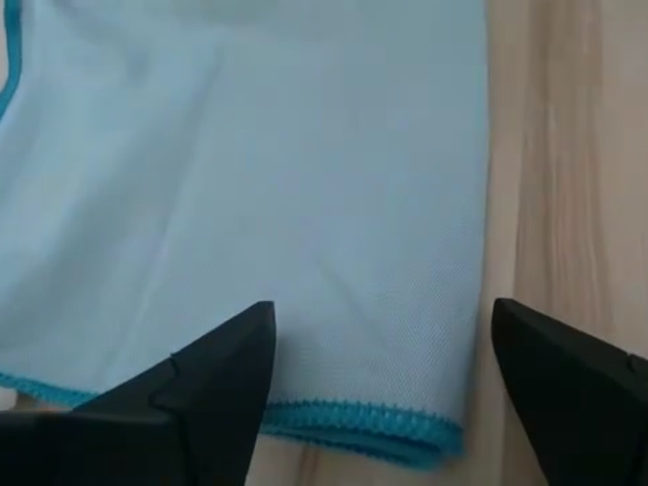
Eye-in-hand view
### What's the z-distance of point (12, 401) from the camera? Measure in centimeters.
13 centimeters.

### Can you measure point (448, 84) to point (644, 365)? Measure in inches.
It's about 4 inches.

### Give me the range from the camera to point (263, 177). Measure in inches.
I'd say 6 inches.

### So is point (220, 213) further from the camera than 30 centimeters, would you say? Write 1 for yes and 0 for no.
0

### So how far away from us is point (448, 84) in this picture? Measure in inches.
Roughly 5 inches from the viewpoint.

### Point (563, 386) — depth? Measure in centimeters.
The camera is 7 centimeters from point (563, 386).

